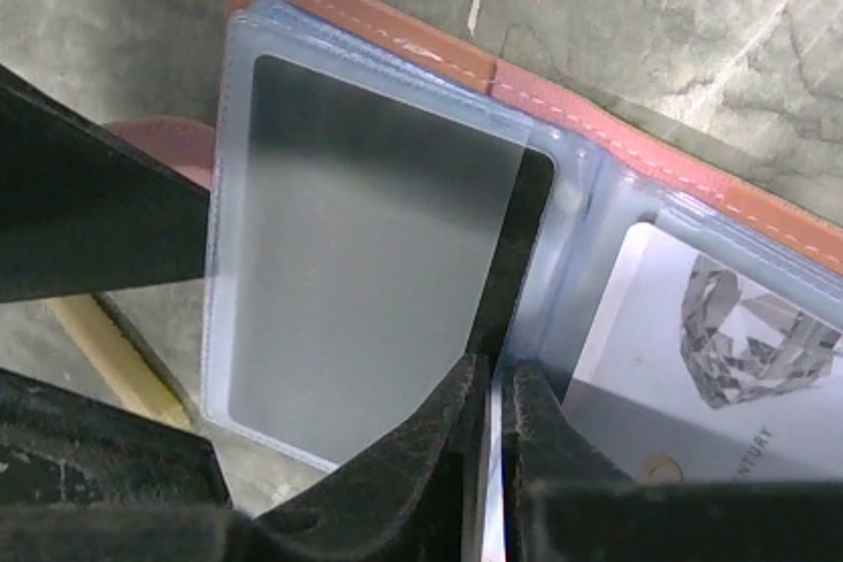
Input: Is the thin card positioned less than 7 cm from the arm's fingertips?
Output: Yes
